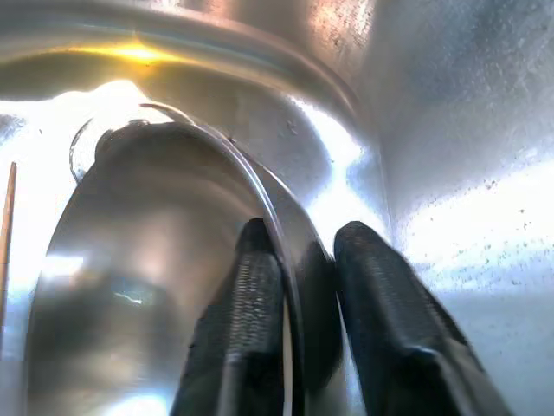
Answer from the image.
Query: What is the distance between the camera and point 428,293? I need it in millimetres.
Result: 66 mm.
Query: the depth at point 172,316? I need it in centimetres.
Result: 16.4 cm.
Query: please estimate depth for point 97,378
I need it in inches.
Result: 6.5 in.
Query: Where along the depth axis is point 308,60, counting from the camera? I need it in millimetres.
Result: 314 mm.
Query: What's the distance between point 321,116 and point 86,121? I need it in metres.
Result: 0.210 m.
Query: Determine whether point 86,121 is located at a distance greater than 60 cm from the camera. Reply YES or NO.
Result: NO.
